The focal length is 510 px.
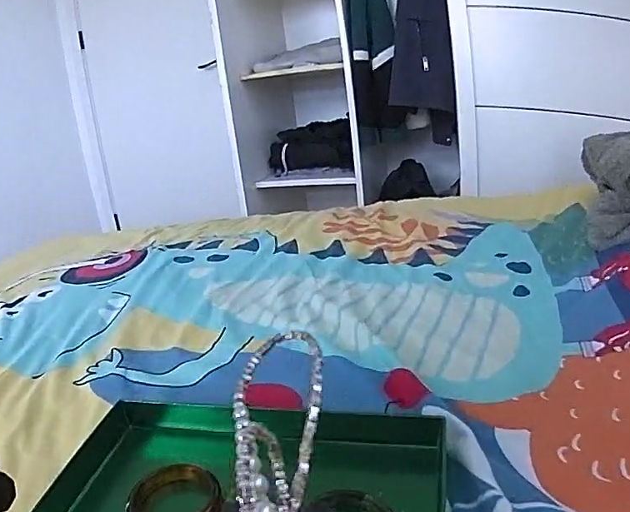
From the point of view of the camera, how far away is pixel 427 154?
175.3cm

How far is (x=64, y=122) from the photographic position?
92.55 inches

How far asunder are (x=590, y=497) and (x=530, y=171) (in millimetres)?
1238

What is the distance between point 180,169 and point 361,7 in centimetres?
124.5

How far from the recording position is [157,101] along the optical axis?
2.279 meters

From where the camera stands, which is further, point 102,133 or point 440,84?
point 102,133

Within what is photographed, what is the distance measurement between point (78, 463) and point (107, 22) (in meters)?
2.421

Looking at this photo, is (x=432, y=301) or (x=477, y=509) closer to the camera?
(x=477, y=509)

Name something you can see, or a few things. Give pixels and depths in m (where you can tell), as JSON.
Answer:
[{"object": "silver beaded necklace", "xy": [279, 437]}, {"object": "green tin tray", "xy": [67, 487], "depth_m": 0.347}, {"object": "amber bangle", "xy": [177, 505]}]

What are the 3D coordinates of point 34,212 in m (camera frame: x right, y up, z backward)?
(-1.311, 0.269, -2.183)

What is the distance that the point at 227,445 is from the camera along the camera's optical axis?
414 mm

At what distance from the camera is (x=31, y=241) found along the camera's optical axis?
2.165m

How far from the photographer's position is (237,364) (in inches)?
21.00

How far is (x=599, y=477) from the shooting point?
307 mm

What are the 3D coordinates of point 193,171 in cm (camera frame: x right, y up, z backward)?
(-55.6, 41.5, -235.0)

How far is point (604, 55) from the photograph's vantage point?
3.923 feet

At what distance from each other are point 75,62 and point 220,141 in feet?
3.068

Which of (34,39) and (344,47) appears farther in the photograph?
(34,39)
